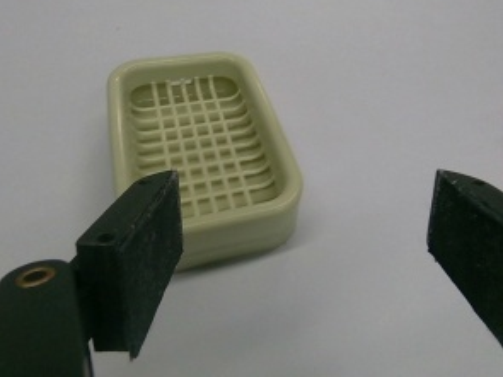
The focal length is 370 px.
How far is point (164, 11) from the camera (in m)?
0.315
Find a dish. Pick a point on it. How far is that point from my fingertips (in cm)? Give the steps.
Where the fingertips would meet: pixel (297, 197), depth ~ 11.4 cm
Dish: pixel (203, 150), depth ~ 20.0 cm
Forward = object depth - fingertip depth = 20.0 - 11.4 = 8.6 cm
Right of the fingertips ~ -4.3 cm
Down from the fingertips ~ -1.9 cm
Total distance = sqrt(forward**2 + right**2 + down**2) = sqrt(8.6**2 + (-4.3)**2 + (-1.9)**2) = 9.8 cm
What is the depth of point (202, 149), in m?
0.201
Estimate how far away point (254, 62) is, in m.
0.283
